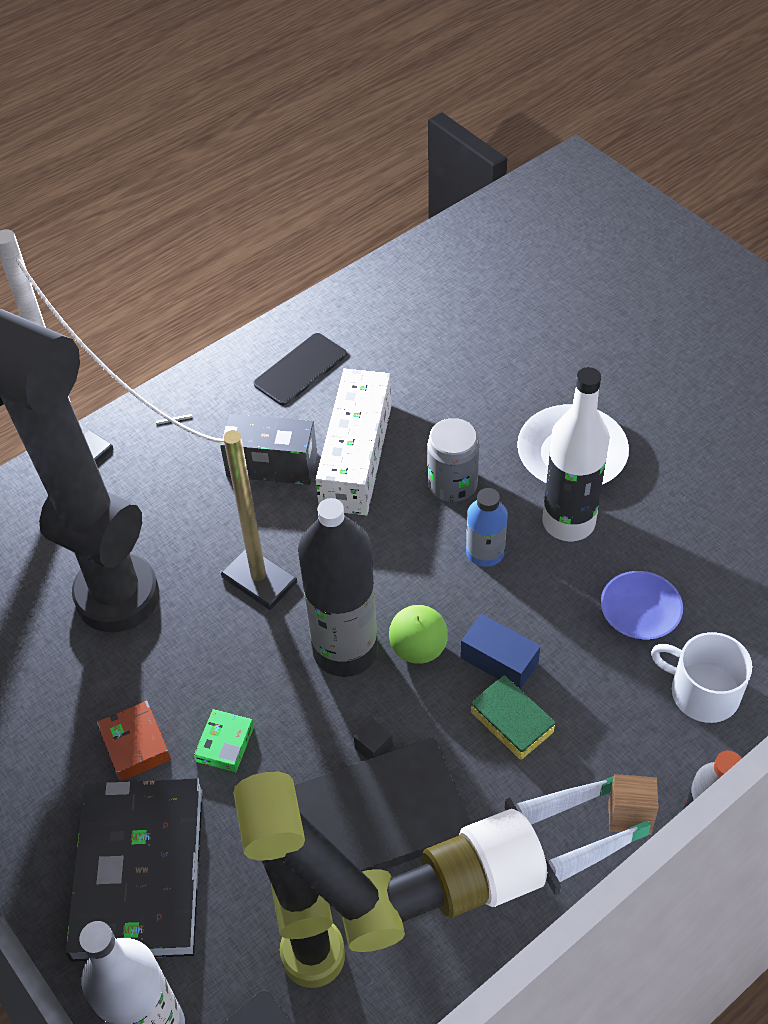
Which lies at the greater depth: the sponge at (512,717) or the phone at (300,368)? The phone.
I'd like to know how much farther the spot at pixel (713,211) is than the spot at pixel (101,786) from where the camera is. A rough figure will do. ~1.6 metres.
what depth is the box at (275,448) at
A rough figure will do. ~1.9 metres.
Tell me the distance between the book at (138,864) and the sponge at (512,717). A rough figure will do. ~0.5 metres.
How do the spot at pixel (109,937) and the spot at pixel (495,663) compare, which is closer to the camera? The spot at pixel (109,937).
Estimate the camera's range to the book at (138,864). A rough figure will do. ~1.5 metres.
